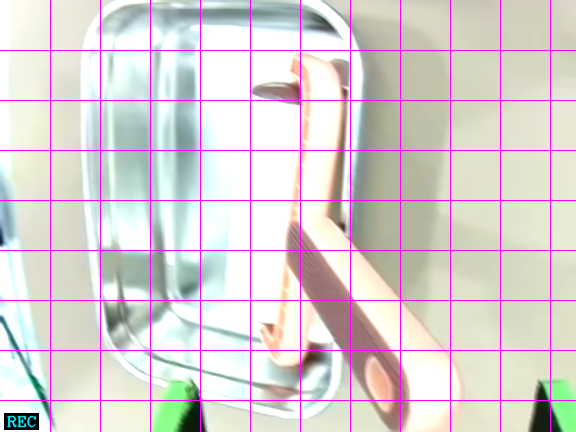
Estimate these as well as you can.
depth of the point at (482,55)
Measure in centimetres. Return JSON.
{"answer_cm": 24.0}
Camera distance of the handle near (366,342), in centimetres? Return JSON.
{"answer_cm": 15.6}
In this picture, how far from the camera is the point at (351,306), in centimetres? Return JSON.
{"answer_cm": 16.8}
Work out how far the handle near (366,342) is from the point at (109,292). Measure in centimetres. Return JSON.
{"answer_cm": 17.1}
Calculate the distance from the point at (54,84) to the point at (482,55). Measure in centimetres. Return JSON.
{"answer_cm": 24.2}
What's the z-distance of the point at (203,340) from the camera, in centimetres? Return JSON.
{"answer_cm": 31.3}
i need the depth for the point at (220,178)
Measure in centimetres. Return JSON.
{"answer_cm": 30.5}
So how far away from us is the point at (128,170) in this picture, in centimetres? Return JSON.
{"answer_cm": 28.7}
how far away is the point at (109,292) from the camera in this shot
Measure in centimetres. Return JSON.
{"answer_cm": 28.5}
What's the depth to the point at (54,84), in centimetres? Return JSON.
{"answer_cm": 32.9}
